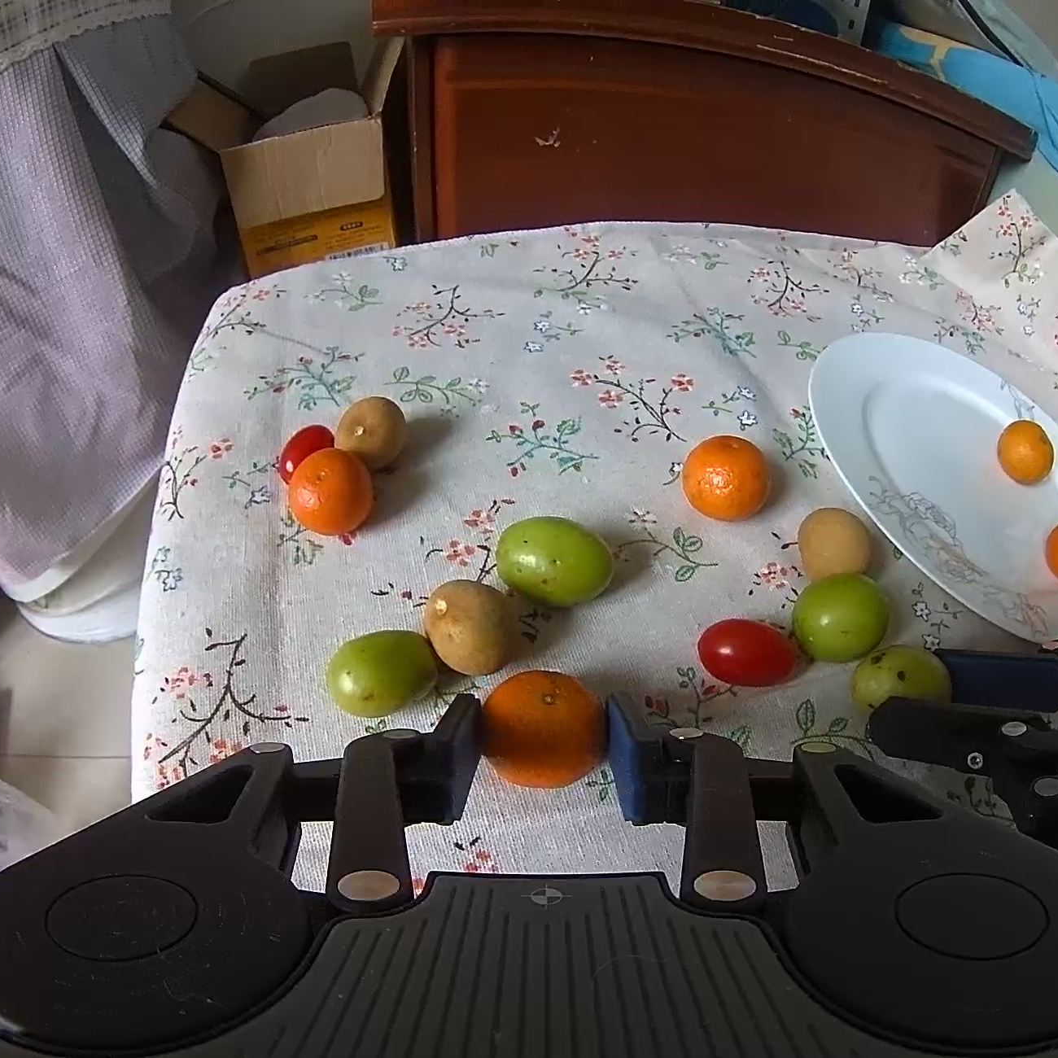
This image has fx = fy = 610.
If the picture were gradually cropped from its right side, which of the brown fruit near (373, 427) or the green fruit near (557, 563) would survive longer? the brown fruit
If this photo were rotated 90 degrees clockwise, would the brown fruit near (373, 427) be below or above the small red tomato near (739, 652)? above
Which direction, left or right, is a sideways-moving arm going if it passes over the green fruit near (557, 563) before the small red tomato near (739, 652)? right
